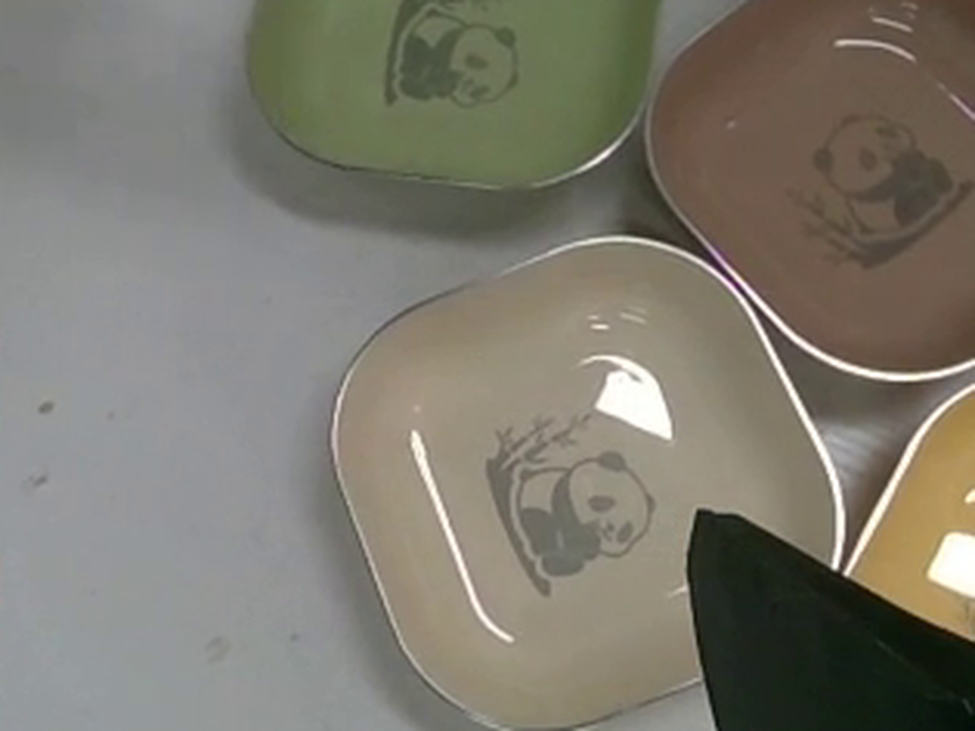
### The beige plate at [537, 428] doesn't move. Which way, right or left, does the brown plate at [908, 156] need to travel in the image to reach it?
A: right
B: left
B

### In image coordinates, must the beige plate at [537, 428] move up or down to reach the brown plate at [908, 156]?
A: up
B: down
A

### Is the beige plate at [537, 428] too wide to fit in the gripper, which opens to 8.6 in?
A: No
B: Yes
A

